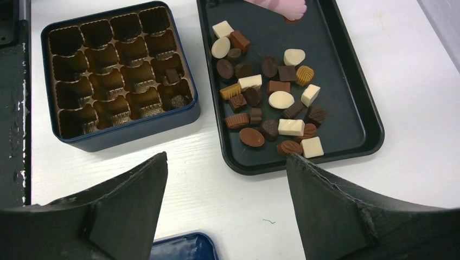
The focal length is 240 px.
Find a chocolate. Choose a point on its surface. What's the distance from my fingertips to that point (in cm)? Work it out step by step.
Where the fingertips would meet: pixel (226, 157), depth ≈ 15.0 cm
Chocolate: pixel (251, 137), depth ≈ 33.5 cm
Ahead = object depth - fingertip depth = 33.5 - 15.0 = 18.5 cm
Right of the fingertips ≈ 3.4 cm
Down from the fingertips ≈ -0.7 cm
Distance = √(ahead² + right² + down²) = √(18.5² + 3.4² + (-0.7)²) = 18.8 cm
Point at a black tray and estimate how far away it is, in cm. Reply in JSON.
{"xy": [350, 132], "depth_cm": 36.3}
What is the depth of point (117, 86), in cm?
35.6
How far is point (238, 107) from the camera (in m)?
0.350
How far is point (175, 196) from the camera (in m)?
0.323
